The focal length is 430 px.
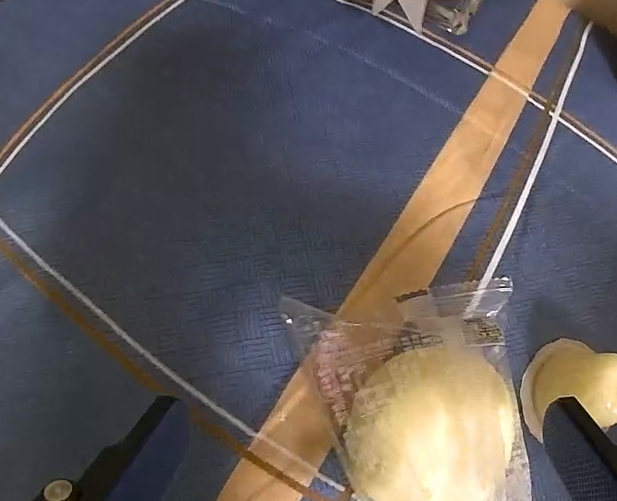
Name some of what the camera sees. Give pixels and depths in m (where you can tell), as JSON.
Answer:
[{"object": "clear wrapper", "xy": [429, 449]}, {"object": "blue tablecloth", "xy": [158, 163], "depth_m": 0.184}, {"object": "yellow jelly cup", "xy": [582, 379], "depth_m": 0.124}]

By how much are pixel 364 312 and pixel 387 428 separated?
59 mm

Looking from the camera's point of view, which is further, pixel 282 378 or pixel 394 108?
pixel 394 108

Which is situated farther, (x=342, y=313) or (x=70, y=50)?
(x=70, y=50)

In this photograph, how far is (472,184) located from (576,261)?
62 millimetres

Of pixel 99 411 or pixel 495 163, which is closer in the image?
pixel 99 411

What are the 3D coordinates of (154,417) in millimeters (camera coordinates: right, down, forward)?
(-38, 39, 92)

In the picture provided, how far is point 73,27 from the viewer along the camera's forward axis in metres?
0.226

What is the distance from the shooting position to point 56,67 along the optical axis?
211 mm

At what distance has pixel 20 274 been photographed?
0.161 meters

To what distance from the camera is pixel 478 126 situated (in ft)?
0.655

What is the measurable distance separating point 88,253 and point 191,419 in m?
0.082

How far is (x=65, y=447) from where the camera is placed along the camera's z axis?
135mm

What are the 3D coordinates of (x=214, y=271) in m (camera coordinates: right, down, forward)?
(-0.037, 0.008, 0.165)

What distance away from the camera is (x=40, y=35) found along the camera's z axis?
0.226 meters

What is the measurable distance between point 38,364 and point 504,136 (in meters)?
0.242

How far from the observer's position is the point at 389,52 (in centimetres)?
21.7

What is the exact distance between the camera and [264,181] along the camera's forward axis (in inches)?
7.13
